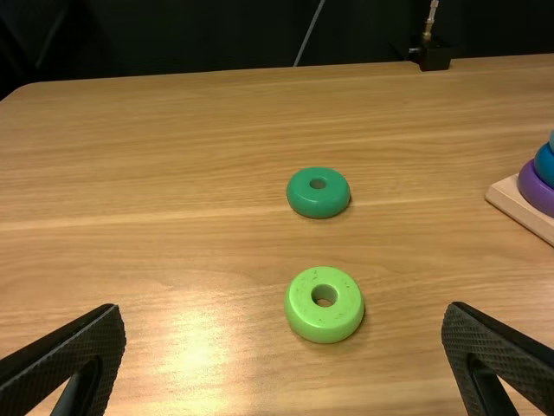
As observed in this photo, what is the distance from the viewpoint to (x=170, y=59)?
0.615 m

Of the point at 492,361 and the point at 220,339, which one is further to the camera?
the point at 220,339

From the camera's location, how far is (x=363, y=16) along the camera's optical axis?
589 millimetres

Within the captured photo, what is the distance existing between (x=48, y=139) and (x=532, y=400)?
51.4 centimetres

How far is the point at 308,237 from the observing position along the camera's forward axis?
0.939 ft

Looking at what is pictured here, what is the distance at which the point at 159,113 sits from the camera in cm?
46.8

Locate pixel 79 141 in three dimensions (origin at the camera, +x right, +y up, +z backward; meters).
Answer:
(-0.251, 0.081, -0.420)

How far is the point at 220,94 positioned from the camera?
50.5cm

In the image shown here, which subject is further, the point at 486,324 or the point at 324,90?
the point at 324,90

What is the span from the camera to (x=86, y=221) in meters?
0.311

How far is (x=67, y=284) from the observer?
0.259m

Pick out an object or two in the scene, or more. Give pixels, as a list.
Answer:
- dark blue ring (544,167)
- purple ring (538,190)

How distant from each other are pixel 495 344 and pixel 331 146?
0.337 m

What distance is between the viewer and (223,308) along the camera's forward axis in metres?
0.240

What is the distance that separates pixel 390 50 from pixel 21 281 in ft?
2.115

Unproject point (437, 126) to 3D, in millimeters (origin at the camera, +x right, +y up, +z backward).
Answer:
(194, 98, -415)

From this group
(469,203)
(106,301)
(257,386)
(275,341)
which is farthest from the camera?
(469,203)

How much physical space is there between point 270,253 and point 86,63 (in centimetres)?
57.0
